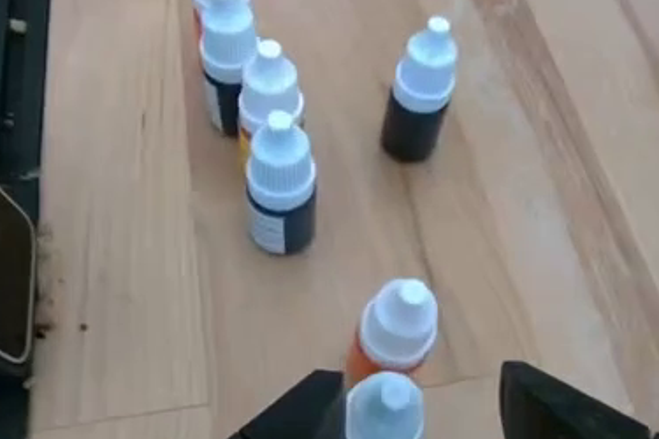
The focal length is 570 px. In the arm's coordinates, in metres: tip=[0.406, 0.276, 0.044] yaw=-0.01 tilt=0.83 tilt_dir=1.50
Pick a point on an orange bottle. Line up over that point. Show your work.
Orange bottle: pixel (396, 325)
Where the gripper would land: (419, 395)
Gap right in the picture ~ -0.004 m
Gap up in the picture ~ 0.015 m
Picture right, in the arm's axes = (cos(yaw), sin(yaw)) = (cos(-0.01), sin(-0.01)) = (1.000, -0.010)
Picture up, in the arm's axes = (-sin(yaw), cos(yaw)) = (0.010, 1.000)
Move = gap right * picture right + gap up * picture up = -0.004 * (1.000, -0.010) + 0.015 * (0.010, 1.000) = (-0.004, 0.015) m
Target = tip + move = (0.406, 0.276) + (-0.004, 0.015) = (0.402, 0.291) m
Length of the move = sqrt((-0.004)**2 + 0.015**2) = 0.016 m
Lined up before moving (within 0.02 m)? 0.016 < 0.02, so yes
